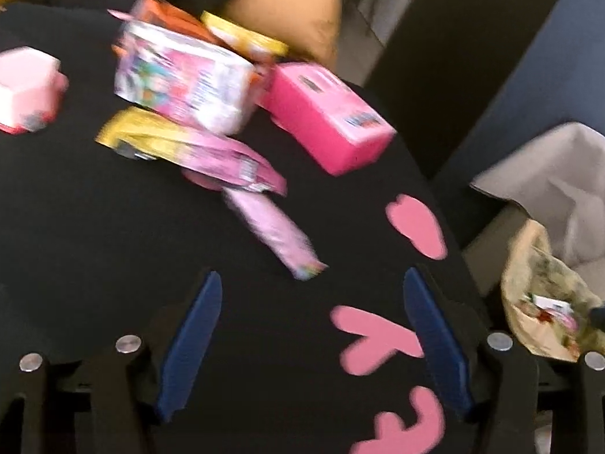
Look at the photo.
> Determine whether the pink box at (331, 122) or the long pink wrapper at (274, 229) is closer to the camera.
the long pink wrapper
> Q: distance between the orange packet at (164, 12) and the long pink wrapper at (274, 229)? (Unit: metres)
0.208 metres
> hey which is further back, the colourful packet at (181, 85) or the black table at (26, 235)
the colourful packet
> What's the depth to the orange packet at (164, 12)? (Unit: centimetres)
26.1 centimetres
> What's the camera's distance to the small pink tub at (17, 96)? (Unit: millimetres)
175 millimetres
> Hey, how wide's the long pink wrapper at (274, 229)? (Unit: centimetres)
2.4 centimetres
